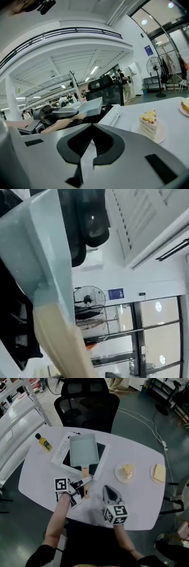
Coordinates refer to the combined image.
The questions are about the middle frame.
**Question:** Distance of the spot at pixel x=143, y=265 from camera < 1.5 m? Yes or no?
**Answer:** no

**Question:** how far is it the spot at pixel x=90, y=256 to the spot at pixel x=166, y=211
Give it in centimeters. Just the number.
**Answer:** 200.1

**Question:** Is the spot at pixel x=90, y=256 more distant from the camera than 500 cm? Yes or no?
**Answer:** no

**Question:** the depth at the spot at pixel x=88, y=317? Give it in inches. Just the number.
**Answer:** 119.6

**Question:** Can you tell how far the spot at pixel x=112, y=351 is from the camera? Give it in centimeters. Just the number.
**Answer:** 336.4

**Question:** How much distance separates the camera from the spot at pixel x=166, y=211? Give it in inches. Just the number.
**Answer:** 69.0

